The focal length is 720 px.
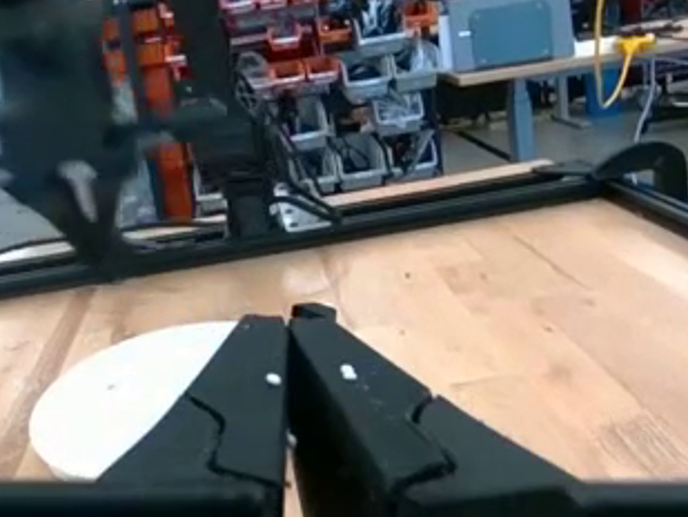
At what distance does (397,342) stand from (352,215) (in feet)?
0.859

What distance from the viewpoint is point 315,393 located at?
0.281 ft

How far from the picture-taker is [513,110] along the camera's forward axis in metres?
2.384

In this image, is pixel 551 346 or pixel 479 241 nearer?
pixel 551 346

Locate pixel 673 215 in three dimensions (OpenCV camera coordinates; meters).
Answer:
(0.280, -0.040, 0.683)

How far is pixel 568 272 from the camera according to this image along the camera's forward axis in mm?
619

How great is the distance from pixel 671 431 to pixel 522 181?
0.434m

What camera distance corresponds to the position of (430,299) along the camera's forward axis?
1.949 ft

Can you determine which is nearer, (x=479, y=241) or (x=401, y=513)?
(x=401, y=513)

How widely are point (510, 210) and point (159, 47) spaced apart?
1.739 meters

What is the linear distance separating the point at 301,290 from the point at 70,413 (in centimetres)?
24.1

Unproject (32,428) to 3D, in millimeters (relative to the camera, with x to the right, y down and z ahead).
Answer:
(-193, 107, 429)

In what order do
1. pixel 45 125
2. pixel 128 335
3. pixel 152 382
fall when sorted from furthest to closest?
pixel 128 335, pixel 152 382, pixel 45 125

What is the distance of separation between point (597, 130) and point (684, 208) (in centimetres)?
308.0

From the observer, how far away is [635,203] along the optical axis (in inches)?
28.92

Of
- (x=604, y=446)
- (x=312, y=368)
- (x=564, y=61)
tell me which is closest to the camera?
(x=312, y=368)

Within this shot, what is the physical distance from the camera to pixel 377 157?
2.286 m

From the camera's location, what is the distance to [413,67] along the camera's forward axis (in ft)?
7.342

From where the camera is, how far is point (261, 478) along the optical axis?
0.060m

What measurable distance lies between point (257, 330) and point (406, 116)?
221.6cm

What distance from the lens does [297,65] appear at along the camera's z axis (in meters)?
2.233

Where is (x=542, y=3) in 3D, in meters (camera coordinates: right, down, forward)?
(0.556, -0.732, 2.139)

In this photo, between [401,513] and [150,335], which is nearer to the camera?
[401,513]
